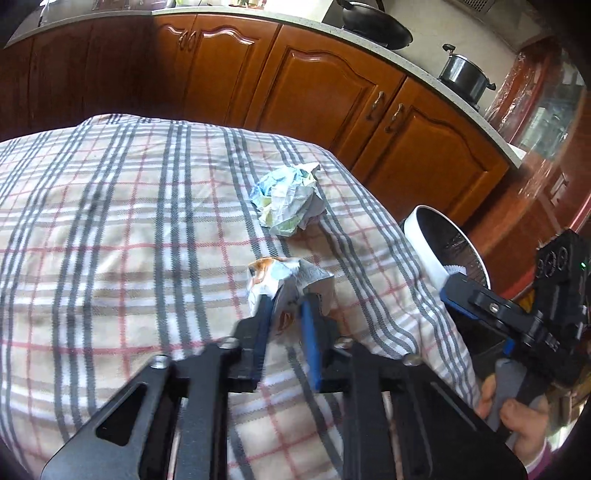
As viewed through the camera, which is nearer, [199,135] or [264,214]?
[264,214]

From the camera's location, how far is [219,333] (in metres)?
0.130

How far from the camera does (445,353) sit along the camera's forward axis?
17.0 centimetres

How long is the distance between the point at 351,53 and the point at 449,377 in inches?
32.01

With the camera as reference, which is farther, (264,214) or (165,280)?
(264,214)

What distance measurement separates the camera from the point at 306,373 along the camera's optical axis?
0.430 feet

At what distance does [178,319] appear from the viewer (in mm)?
126

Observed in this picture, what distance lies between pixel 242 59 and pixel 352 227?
83.6cm

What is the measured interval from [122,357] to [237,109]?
0.938 m

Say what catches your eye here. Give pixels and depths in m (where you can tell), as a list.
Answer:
- plaid tablecloth [110, 221]: 0.147 m
- pot [465, 75]
- pan [377, 26]
- bin [421, 236]: 0.275 m

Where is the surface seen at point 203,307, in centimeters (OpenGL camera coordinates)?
(-5.3, -4.2, -13.9)

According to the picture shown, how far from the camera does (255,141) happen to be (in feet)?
1.016

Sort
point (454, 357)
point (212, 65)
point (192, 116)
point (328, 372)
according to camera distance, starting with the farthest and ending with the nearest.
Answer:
point (192, 116) > point (212, 65) > point (454, 357) > point (328, 372)

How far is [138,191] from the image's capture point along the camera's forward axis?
0.178 metres

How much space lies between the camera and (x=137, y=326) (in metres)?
0.111

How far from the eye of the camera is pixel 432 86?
0.439 metres

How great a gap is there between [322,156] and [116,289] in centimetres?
31.8

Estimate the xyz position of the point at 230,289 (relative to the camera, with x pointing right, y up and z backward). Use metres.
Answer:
(-0.038, -0.033, -0.156)
